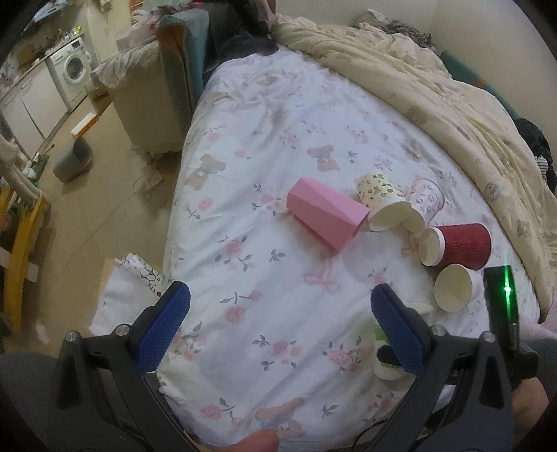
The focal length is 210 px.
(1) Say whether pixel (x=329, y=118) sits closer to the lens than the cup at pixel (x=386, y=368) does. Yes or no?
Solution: No
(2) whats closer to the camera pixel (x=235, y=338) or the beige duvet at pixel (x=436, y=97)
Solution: pixel (x=235, y=338)
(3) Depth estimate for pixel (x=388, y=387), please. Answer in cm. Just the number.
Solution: 18.1
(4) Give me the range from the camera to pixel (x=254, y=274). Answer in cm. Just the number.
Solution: 23.5
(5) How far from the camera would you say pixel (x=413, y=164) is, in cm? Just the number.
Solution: 39.0
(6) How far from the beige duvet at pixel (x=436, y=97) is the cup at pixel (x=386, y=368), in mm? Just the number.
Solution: 715
